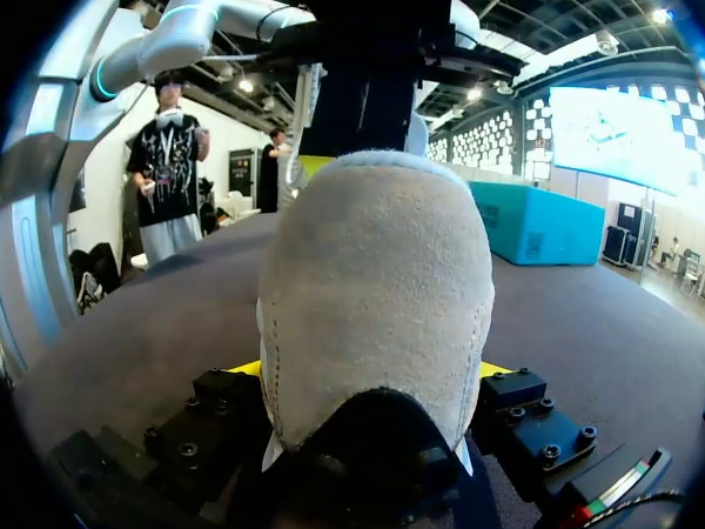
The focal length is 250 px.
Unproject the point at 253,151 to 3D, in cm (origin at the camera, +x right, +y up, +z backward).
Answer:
(-203.9, 227.5, -435.0)

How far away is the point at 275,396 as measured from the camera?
0.07 meters

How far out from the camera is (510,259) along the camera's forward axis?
37.9 centimetres

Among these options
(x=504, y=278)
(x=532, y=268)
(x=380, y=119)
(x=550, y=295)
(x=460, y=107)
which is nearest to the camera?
(x=380, y=119)

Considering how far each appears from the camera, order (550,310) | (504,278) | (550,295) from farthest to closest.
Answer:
(504,278) > (550,295) > (550,310)

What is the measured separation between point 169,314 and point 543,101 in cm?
707.7

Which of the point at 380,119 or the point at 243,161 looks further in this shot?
the point at 243,161

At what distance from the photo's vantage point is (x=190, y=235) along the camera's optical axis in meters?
1.29

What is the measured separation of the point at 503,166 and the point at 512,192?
633.5cm

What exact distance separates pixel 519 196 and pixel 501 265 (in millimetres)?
125

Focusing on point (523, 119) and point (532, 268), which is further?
point (523, 119)

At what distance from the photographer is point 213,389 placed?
69 mm

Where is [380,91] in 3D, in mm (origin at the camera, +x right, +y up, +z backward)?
(11, 77, -90)

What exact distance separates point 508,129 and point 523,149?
682 mm

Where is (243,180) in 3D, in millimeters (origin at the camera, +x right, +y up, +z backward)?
(-2210, 1680, -4453)

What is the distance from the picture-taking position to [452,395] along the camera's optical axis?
58mm

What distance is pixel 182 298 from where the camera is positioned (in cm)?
24.0

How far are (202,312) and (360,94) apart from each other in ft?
0.77

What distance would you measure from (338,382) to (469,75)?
0.468 feet

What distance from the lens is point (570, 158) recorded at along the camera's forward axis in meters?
1.06

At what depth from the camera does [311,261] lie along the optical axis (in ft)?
0.20

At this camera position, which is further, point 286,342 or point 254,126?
point 254,126

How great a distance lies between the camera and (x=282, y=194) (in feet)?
9.90
